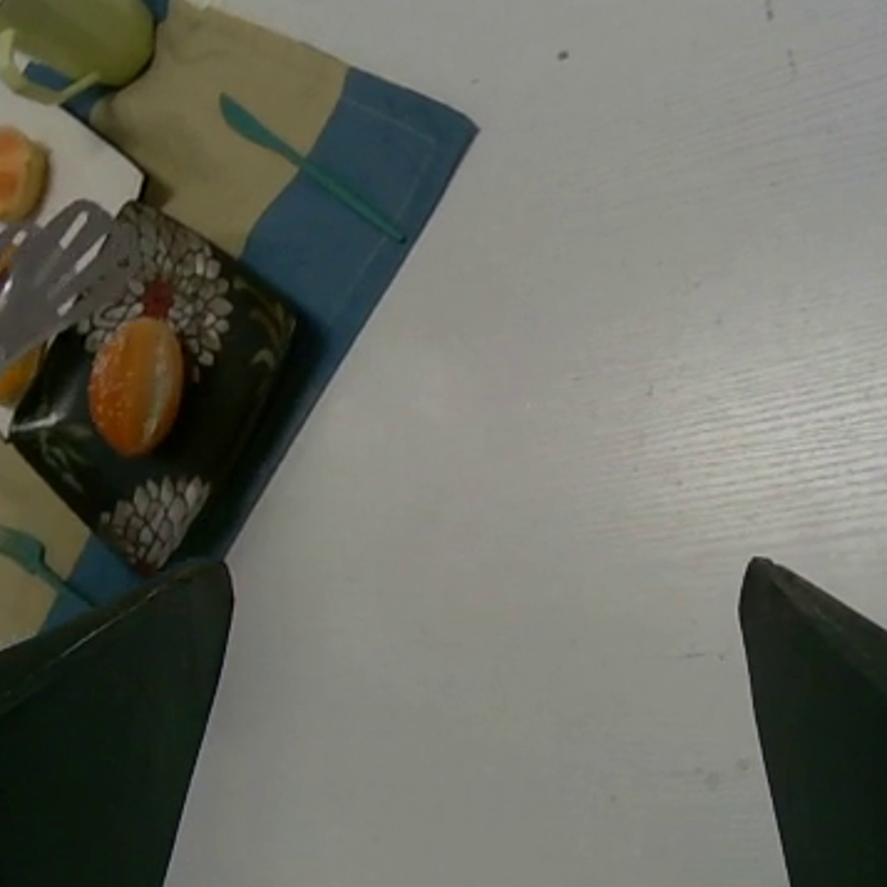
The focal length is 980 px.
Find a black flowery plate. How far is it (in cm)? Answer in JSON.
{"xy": [140, 505], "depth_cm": 61.5}
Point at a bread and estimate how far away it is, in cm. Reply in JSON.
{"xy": [135, 381], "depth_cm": 59.1}
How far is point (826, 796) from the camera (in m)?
0.113
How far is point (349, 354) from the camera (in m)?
0.569
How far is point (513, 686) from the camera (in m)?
0.491
